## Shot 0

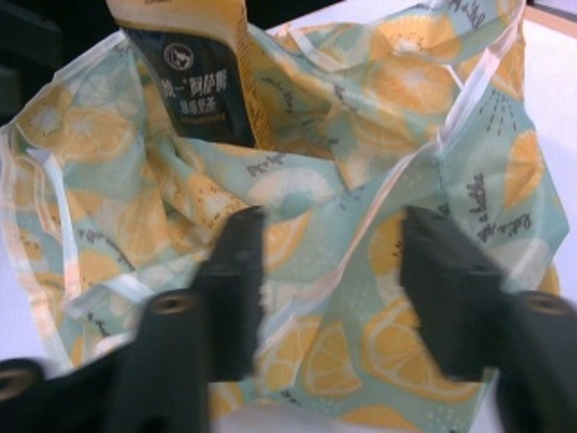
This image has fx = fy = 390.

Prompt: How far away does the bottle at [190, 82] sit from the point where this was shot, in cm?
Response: 18.7 cm from the camera.

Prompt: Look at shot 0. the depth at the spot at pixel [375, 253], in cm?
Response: Roughly 11.7 cm from the viewpoint.

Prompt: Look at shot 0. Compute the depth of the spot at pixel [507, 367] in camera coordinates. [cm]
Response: Approximately 6.5 cm.

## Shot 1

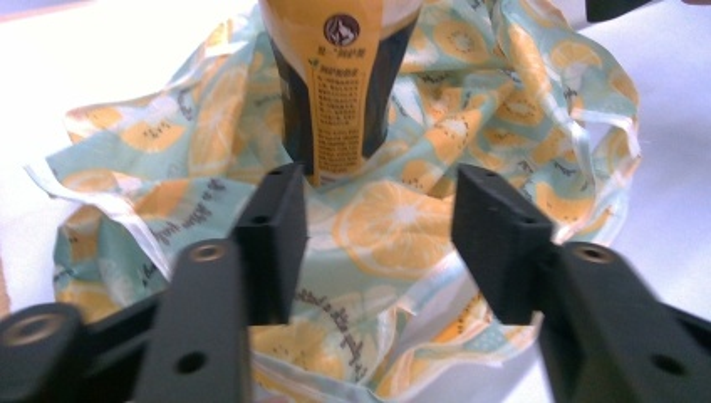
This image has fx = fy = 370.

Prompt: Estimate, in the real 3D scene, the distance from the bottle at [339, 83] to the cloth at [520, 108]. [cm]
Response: Best guess: 15.3 cm.

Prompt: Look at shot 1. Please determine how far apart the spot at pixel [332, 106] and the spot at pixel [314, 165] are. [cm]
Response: Estimated: 3.8 cm.

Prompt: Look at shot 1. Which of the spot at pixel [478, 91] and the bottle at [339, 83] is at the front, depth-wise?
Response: The bottle at [339, 83] sits closer.

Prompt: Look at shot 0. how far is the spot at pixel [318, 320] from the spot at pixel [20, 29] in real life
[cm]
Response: Best guess: 22.8 cm.

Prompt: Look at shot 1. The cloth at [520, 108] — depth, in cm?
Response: It's 24.0 cm away.

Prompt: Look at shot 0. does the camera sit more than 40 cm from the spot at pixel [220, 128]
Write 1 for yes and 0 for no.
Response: 0

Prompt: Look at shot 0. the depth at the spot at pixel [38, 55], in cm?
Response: It's about 22.8 cm away.

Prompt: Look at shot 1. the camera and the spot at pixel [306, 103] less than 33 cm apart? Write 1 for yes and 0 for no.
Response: 1

